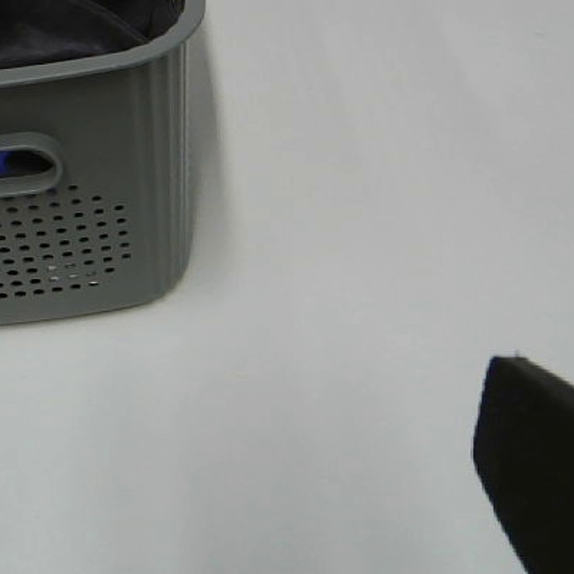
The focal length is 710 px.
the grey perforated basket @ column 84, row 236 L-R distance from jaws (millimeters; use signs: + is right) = -56
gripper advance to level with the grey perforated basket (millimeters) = 241
